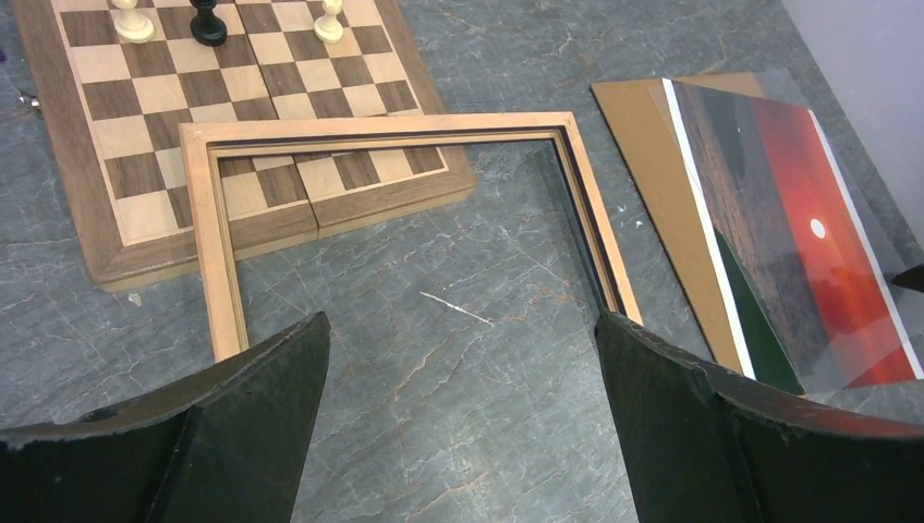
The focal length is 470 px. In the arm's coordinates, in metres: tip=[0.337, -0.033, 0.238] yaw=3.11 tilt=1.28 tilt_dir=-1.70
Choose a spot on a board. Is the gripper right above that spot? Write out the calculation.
Board: pixel (123, 89)
Spot straight below the gripper: (370, 398)
Error right in the picture ≈ -0.195 m
Error up in the picture ≈ 0.202 m
Picture right, in the arm's axes = (cos(yaw), sin(yaw)) = (cos(3.11), sin(3.11)) = (-1.000, 0.032)
Picture up, in the arm's axes = (-sin(yaw), cos(yaw)) = (-0.032, -1.000)
Move = error right × picture right + error up × picture up = -0.195 × (-1.000, 0.032) + 0.202 × (-0.032, -1.000) = (0.189, -0.208) m
Goal = tip + move = (0.337, -0.033) + (0.189, -0.208) = (0.526, -0.241) m
Distance to move = √(0.189² + (-0.208)²) = 0.281 m
Lined up (within 0.02 m)? 0.281 ≥ 0.02, so no
